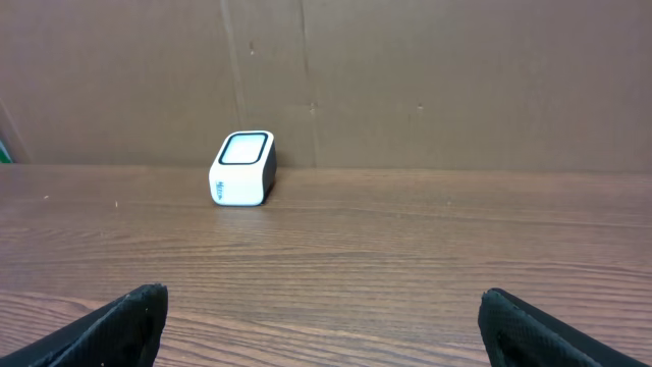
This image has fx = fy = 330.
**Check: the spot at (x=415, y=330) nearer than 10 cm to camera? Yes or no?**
no

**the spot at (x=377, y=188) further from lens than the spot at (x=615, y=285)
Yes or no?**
yes

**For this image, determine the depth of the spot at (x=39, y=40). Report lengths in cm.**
The spot at (x=39, y=40) sits about 69.6 cm away.

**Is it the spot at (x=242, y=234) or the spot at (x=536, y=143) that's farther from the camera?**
The spot at (x=536, y=143), I'd say.

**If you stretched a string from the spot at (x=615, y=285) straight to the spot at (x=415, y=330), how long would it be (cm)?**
Approximately 21.8 cm.

